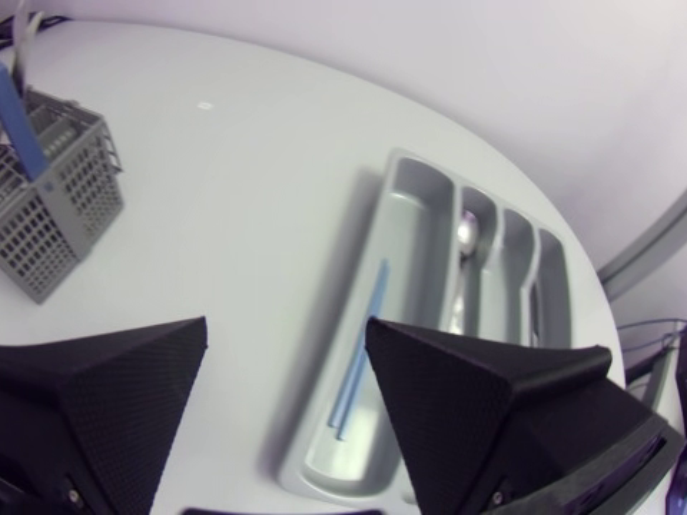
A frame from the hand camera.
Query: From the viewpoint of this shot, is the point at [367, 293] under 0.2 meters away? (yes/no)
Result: no
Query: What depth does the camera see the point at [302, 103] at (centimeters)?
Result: 46.4 centimeters
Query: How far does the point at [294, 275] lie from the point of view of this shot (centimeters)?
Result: 30.6 centimeters
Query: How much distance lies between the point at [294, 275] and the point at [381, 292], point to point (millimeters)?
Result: 88 millimeters
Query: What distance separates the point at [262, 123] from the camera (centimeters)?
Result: 41.3 centimeters
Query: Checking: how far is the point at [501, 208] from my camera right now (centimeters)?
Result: 37.0 centimeters
